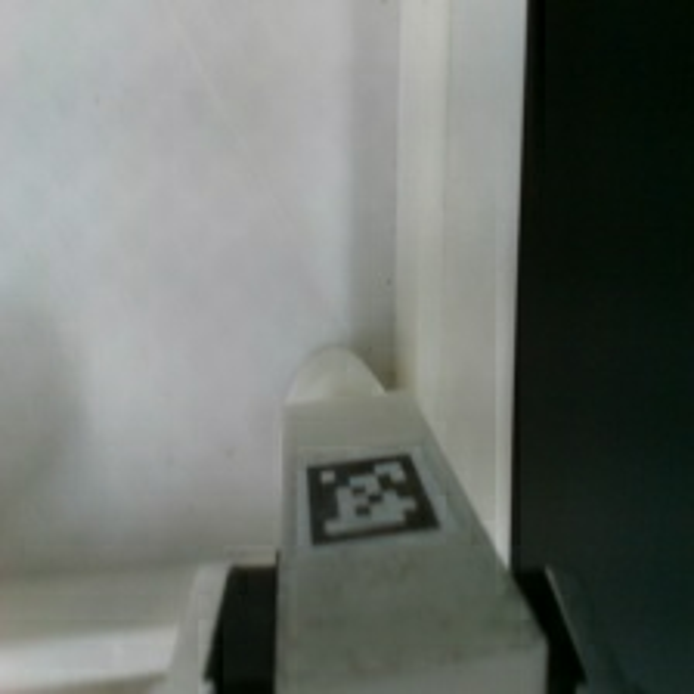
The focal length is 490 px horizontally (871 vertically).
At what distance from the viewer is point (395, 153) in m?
0.151

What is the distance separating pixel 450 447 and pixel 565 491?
0.197 ft

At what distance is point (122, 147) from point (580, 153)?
0.463ft

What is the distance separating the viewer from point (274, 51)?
5.67 inches

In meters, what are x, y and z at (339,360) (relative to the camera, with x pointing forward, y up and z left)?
(0.152, -0.003, 0.004)

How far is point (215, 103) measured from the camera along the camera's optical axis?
14.3cm

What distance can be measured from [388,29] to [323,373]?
6.2cm

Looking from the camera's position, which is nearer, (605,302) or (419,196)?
(419,196)

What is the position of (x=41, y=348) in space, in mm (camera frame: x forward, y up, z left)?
(141, -1, 89)

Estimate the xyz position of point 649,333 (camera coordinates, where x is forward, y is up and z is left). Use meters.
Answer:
(0.167, 0.002, -0.101)

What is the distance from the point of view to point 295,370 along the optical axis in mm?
151

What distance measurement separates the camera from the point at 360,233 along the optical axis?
151 mm

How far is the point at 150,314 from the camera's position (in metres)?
0.144

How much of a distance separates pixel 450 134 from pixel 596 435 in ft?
0.282

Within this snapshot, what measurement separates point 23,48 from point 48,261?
0.109 ft

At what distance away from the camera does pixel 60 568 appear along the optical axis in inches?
5.72

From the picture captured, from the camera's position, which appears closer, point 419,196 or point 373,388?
point 419,196

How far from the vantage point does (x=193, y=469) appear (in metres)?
0.149

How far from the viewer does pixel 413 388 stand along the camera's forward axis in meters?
0.136

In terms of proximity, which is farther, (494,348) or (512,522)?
(512,522)

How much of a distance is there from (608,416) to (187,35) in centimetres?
15.1
